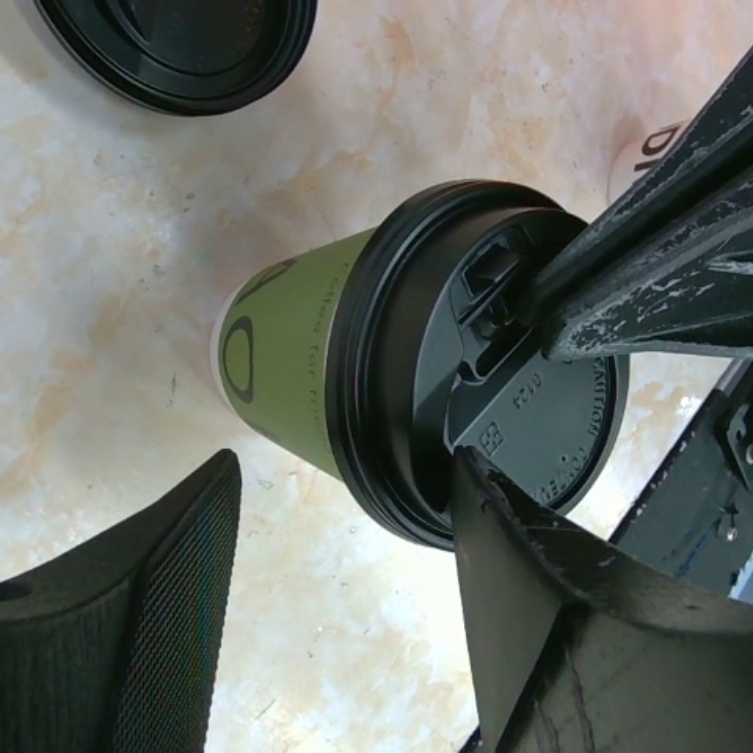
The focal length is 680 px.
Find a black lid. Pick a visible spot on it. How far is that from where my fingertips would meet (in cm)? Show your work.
Where the fingertips would meet: pixel (343, 464), depth ~ 14.9 cm
Black lid: pixel (192, 55), depth ~ 21.8 cm
Forward = object depth - fingertip depth = 21.8 - 14.9 = 6.9 cm
Right of the fingertips ~ -4.9 cm
Down from the fingertips ~ -12.3 cm
Total distance = sqrt(forward**2 + right**2 + down**2) = sqrt(6.9**2 + (-4.9)**2 + (-12.3)**2) = 14.9 cm
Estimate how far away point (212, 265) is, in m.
0.240
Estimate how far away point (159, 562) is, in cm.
8.5
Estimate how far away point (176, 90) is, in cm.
21.3
